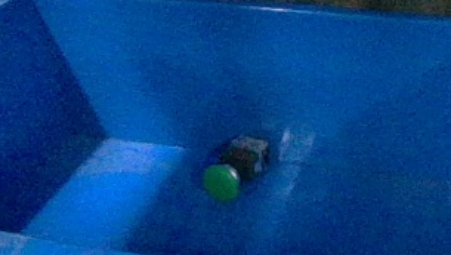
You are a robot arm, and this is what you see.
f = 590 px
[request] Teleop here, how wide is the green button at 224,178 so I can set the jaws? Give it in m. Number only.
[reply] 0.04
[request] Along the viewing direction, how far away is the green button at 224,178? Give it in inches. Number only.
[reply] 21
